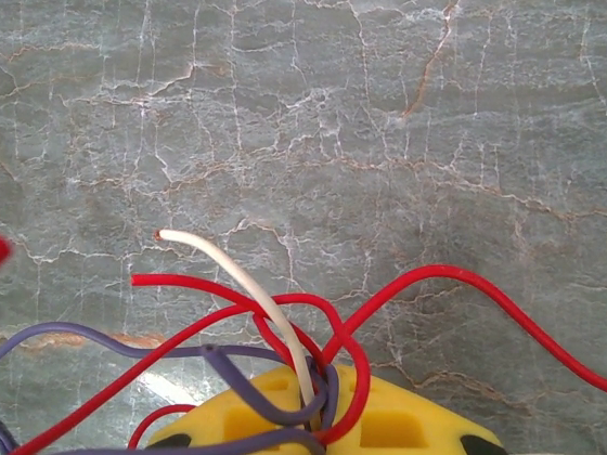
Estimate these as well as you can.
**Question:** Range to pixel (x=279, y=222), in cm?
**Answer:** 13.6 cm

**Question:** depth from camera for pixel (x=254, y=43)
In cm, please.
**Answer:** 14.4 cm

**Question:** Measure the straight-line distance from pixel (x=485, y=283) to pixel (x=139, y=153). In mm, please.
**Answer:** 123 mm

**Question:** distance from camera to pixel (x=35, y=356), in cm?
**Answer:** 15.7 cm

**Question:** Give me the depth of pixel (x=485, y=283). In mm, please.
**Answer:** 118 mm

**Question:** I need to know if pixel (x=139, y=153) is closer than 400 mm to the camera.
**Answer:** yes

